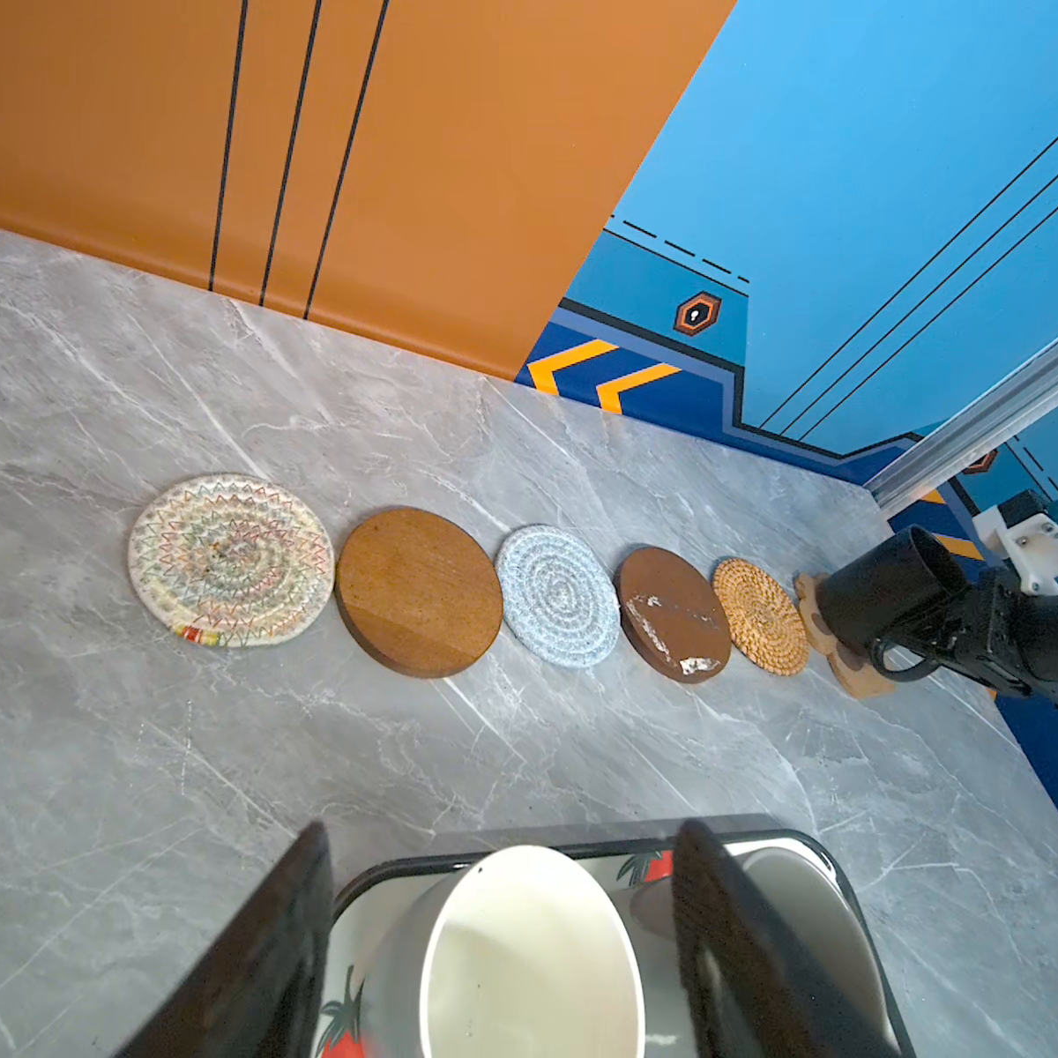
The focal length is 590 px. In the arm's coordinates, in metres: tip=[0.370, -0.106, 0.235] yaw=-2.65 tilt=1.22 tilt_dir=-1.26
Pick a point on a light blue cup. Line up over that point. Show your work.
Light blue cup: pixel (524, 953)
Going straight down, the gripper lands at: (251, 991)
Gap right in the picture ≈ 0.103 m
Gap up in the picture ≈ 0.012 m
Picture right, in the arm's axes = (cos(yaw), sin(yaw)) = (cos(-2.65), sin(-2.65)) = (-0.882, -0.472)
Picture up, in the arm's axes = (-sin(yaw), cos(yaw)) = (0.472, -0.882)
Move = gap right * picture right + gap up * picture up = 0.103 * (-0.882, -0.472) + 0.012 * (0.472, -0.882) = (-0.085, -0.059) m
New position = tip + move = (0.370, -0.106) + (-0.085, -0.059) = (0.285, -0.165) m
Distance to move = sqrt((-0.085)^2 + (-0.059)^2) = 0.103 m
Lined up before moving (within 0.02 m)? 0.103 >= 0.02, so no
